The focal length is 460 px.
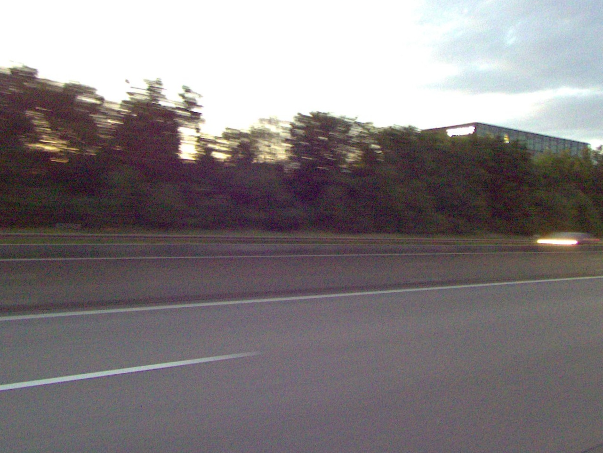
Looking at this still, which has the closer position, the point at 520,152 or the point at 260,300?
the point at 260,300

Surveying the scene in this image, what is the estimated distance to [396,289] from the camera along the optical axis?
12199mm

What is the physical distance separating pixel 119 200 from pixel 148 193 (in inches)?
95.4

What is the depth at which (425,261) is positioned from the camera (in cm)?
1370

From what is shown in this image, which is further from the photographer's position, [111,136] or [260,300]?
[111,136]

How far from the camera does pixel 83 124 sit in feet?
105

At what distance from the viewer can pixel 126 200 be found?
32.4 m

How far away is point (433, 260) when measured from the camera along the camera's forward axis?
13.9 metres

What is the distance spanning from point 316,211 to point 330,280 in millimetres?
32852

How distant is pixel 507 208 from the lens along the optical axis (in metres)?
64.7

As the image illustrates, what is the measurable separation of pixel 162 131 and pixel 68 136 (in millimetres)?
7196

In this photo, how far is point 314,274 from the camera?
11.4 metres

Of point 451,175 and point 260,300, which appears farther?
point 451,175

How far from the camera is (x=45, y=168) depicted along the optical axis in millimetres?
34315

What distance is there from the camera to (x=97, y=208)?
31802 millimetres

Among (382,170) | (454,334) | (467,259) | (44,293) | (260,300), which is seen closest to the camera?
(454,334)

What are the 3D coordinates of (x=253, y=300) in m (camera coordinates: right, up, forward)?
(-1.01, -1.49, 9.71)

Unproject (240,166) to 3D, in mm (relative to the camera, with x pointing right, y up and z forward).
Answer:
(-5477, 5077, 40752)

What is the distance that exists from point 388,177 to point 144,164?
25377 millimetres

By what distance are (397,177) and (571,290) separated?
3882 cm

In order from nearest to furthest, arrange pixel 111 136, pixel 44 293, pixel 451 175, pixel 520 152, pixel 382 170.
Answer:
1. pixel 44 293
2. pixel 111 136
3. pixel 382 170
4. pixel 451 175
5. pixel 520 152

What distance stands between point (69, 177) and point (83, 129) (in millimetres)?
4329

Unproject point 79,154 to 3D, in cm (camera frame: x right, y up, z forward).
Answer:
(-1616, 502, 3257)
